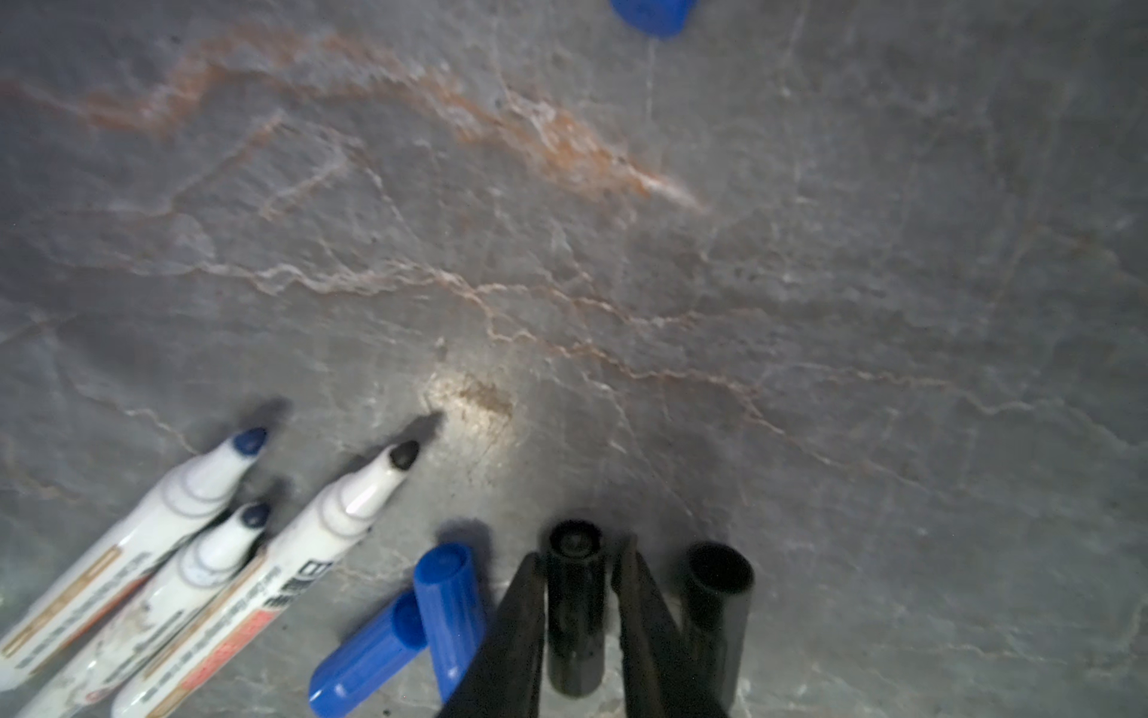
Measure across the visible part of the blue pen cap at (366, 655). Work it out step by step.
Real span ≈ 1.3 cm
Edge pixels: (351, 638), (387, 680)
Span in pixels = √((387 - 351)² + (680 - 638)²) = 55 px
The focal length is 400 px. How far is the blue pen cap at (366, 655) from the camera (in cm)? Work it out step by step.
Distance from the camera = focal length · real span / span in pixels = 400 · 1.3 / 55 = 9.5 cm
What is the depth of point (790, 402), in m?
0.082
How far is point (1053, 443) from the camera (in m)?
0.079
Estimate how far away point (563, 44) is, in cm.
6.9
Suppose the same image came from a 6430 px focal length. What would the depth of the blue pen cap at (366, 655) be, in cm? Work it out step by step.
Distance from the camera = focal length · real span / span in pixels = 6430 · 1.3 / 55 = 152.0 cm
